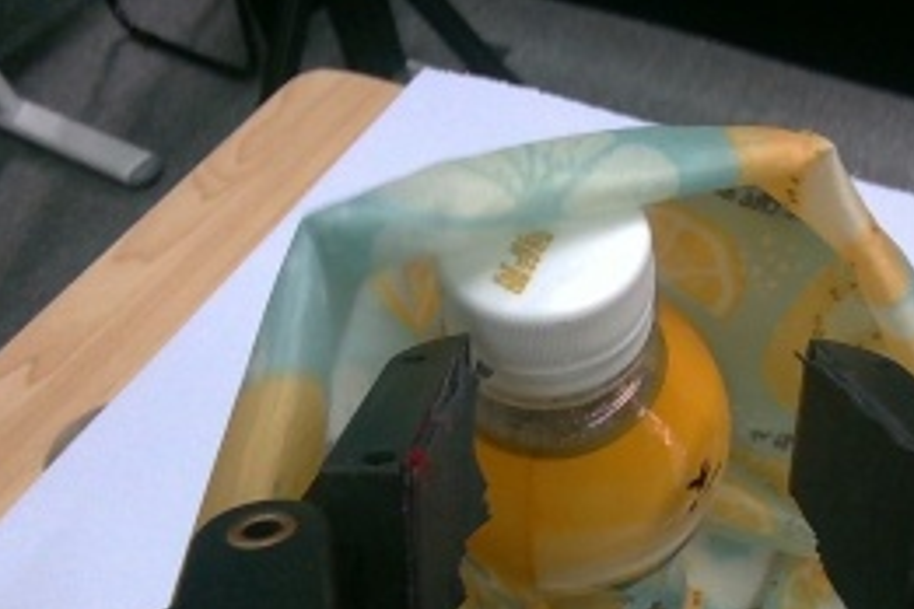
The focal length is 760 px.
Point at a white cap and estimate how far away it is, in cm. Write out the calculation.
Location: (548, 295)
Opposite edges: (537, 232), (578, 395)
Size in pixels = √((578 - 537)² + (395 - 232)²) = 168 px
Actual size ≈ 2.3 cm
Depth = focal length · actual size / size in pixels = 760 · 2.3 / 168 = 10.4 cm
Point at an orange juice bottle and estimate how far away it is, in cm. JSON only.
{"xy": [600, 418], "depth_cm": 10.7}
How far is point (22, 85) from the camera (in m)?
1.48
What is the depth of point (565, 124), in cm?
37.2
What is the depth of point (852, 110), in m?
1.27
